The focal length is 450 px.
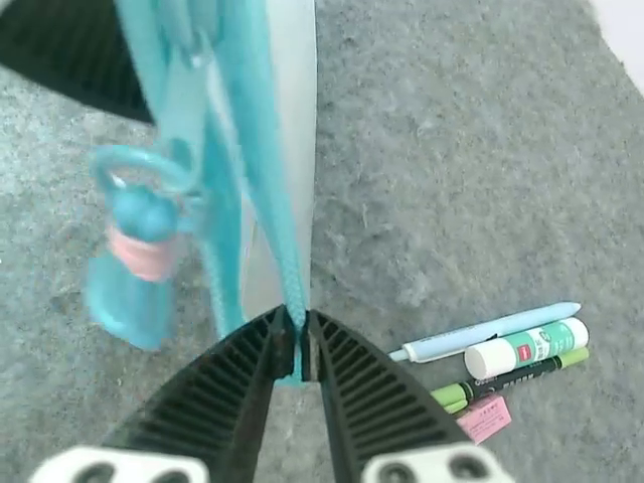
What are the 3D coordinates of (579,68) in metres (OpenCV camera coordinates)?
(0.202, -0.142, 0.372)

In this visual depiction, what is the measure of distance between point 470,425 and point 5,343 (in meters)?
0.231

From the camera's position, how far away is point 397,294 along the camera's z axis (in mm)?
266

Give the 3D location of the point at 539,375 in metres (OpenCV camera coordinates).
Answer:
(0.126, 0.081, 0.278)

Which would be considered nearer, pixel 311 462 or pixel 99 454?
pixel 99 454

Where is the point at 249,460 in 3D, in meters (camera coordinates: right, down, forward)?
(-0.017, 0.044, 0.091)

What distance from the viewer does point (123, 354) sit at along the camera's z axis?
0.213 meters

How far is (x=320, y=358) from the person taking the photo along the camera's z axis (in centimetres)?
11.5

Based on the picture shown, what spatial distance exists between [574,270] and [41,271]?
1.045 feet

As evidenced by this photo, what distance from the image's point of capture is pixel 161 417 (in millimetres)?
87

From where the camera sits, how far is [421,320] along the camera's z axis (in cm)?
26.7

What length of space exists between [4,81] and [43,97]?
0.064 ft

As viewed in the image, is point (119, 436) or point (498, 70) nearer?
point (119, 436)

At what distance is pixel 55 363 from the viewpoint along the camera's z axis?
0.668 ft

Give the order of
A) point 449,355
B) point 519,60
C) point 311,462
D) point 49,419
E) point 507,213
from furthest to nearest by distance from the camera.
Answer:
point 519,60, point 507,213, point 449,355, point 311,462, point 49,419

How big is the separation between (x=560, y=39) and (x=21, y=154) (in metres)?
0.392

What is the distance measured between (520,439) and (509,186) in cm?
16.2

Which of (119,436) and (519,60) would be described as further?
(519,60)

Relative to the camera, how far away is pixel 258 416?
0.327 feet

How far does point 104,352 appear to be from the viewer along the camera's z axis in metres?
0.211

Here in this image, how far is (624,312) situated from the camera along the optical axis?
12.64 inches

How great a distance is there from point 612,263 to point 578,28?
8.10 inches

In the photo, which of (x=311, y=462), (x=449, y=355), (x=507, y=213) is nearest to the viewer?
(x=311, y=462)
